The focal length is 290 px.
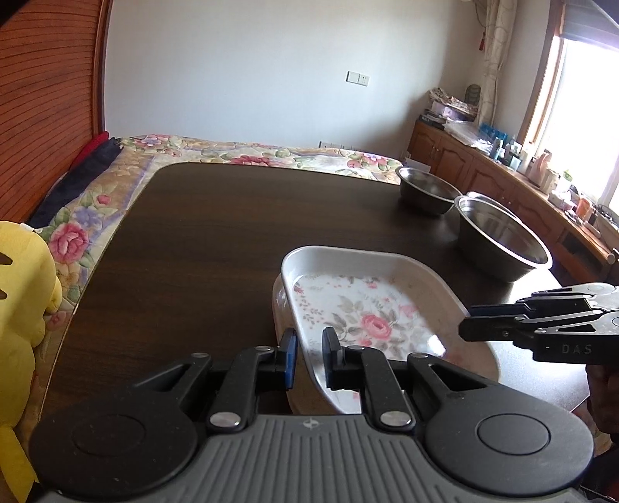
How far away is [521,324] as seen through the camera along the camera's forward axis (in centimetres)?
15.0

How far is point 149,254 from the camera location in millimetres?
252

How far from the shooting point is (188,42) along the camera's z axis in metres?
1.37

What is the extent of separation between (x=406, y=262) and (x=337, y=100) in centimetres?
209.6

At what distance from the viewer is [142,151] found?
39.26 inches

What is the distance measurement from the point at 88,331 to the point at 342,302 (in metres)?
0.20

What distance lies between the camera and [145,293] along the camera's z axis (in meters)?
0.21

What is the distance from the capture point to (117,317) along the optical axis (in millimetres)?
189

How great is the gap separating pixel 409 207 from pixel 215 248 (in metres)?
0.33

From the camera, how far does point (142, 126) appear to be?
5.530 feet

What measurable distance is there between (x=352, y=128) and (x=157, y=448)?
93.01 inches

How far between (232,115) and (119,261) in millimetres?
1990

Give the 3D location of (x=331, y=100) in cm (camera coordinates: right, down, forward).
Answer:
(13.9, -126.6, 190.4)

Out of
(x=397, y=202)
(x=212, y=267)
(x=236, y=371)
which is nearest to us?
(x=236, y=371)

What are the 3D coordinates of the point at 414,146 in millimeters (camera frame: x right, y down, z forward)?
(848, -1037, 2169)

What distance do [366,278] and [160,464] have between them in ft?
0.71

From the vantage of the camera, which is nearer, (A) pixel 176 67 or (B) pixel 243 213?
(B) pixel 243 213

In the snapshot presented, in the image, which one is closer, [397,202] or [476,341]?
[476,341]

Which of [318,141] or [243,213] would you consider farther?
[318,141]

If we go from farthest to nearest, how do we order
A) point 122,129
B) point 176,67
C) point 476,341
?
point 122,129 > point 176,67 > point 476,341

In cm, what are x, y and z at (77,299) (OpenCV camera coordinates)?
(-49.8, 6.4, 45.7)

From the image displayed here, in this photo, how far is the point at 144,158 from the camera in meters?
0.95

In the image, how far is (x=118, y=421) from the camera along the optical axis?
0.167 feet
